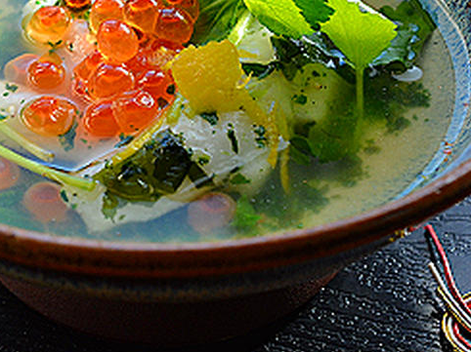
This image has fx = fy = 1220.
How far is the orange roe cluster seen at (105, 59) from me, looking through this camera in centimetres?
19.0
